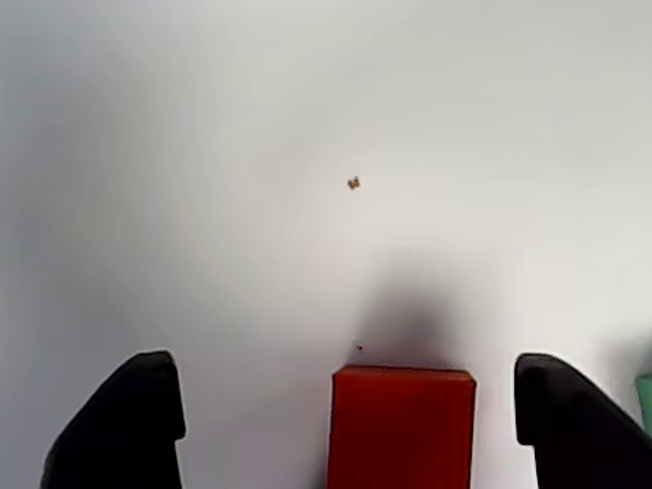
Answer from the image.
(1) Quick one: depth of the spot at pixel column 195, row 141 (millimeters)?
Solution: Around 146 mm
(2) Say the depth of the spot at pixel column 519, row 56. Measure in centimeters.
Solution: Around 14 cm
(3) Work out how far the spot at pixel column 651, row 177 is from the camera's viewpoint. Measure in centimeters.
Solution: Around 14 cm
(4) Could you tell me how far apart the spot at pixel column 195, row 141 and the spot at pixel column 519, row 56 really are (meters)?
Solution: Around 0.06 m
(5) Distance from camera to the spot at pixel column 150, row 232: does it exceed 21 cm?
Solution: Nope
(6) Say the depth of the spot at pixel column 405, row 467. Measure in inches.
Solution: Around 5 in
